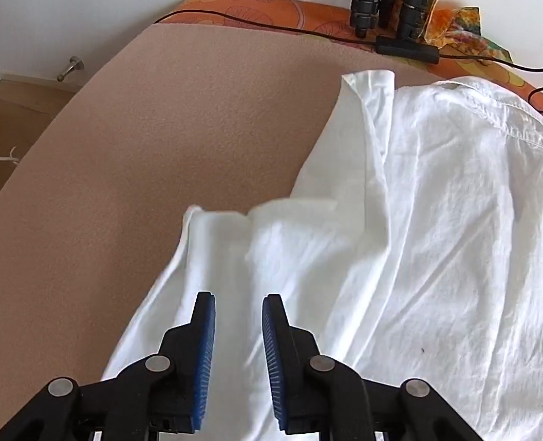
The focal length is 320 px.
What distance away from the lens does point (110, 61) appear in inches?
11.66

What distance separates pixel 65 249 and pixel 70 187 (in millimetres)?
57

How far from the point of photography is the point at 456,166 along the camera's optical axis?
0.666ft

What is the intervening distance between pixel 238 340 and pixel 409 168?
154 mm

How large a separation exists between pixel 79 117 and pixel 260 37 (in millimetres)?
200

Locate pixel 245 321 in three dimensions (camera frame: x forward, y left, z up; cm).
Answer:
(15.9, 1.3, -5.2)

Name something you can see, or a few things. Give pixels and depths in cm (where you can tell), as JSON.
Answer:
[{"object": "white shirt", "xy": [463, 268], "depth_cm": 16.8}, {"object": "pink mat", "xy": [139, 165], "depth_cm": 22.6}, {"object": "black cable", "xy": [490, 59]}]

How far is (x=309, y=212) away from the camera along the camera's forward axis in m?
0.178

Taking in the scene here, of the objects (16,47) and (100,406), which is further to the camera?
(16,47)

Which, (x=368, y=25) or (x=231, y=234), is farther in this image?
(x=368, y=25)

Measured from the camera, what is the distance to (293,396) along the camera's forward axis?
0.071 meters

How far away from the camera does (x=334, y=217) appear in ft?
0.580

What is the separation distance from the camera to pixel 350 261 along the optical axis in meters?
0.162

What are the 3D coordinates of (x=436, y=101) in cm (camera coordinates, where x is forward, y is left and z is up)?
(23.4, -14.5, 10.2)

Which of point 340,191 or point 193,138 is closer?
point 340,191

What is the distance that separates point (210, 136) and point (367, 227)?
0.135 m

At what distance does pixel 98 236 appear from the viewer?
201 mm

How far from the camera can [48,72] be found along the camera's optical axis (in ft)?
2.382
